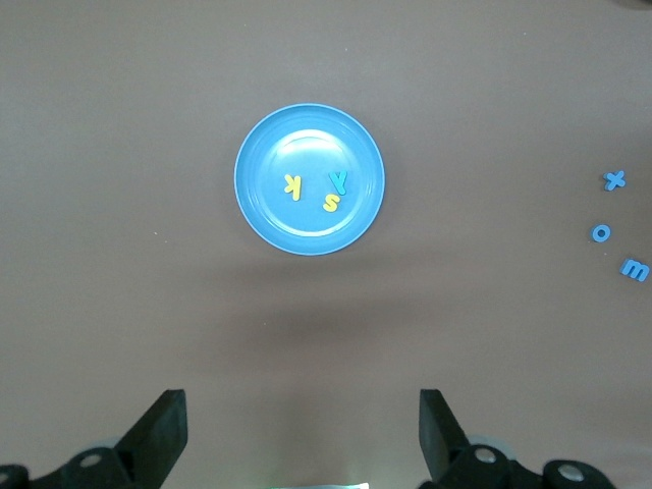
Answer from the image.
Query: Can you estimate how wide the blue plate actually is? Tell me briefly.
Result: My estimate is 19.7 centimetres.
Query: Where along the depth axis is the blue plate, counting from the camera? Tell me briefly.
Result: Around 53.6 centimetres.
